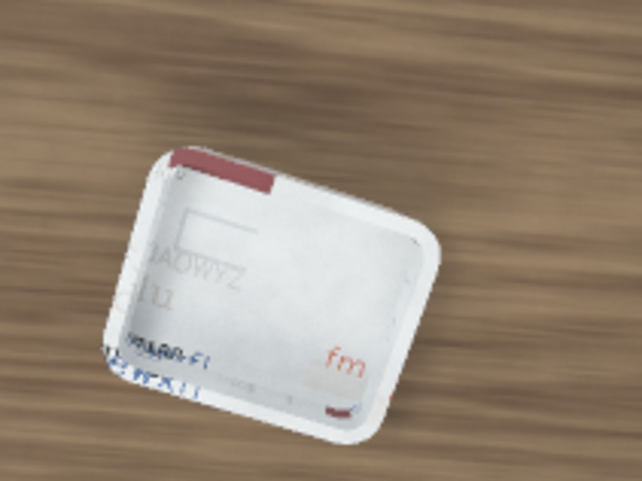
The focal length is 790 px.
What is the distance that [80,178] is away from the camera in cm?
30.4

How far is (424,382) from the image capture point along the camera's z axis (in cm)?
32.2

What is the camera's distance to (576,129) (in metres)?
0.310

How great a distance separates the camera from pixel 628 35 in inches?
12.02

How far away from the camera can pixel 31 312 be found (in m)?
0.310

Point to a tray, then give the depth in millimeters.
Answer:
(269, 296), 311 millimeters

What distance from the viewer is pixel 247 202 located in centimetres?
30.5

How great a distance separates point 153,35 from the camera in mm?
297

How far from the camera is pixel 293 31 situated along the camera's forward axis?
0.300 metres
